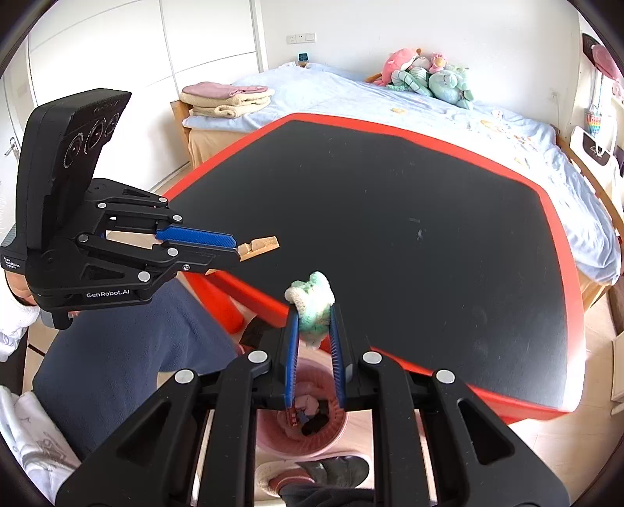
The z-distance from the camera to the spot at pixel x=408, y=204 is 12.4 inches.
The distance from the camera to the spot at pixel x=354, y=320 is 8.3 inches.
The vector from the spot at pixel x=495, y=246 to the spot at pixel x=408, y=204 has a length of 5.5 inches.
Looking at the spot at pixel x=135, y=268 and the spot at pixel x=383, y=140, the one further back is the spot at pixel x=383, y=140.
